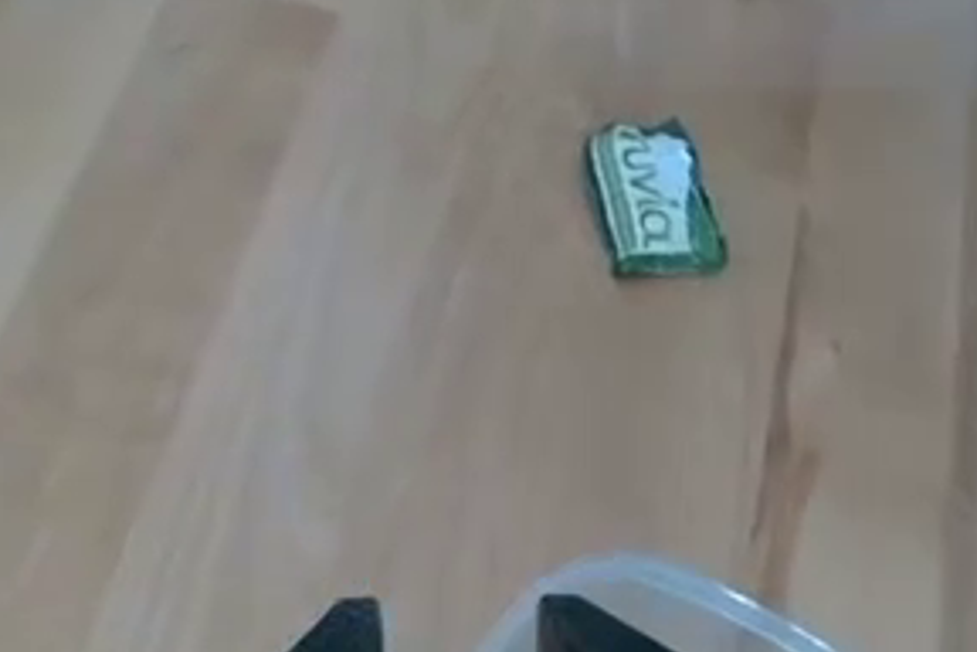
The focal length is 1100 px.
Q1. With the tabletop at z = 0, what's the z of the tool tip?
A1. Approximately 13.4 cm.

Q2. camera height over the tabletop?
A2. Approximately 24.0 cm.

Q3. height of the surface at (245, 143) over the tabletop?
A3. Approximately 0.0 cm.

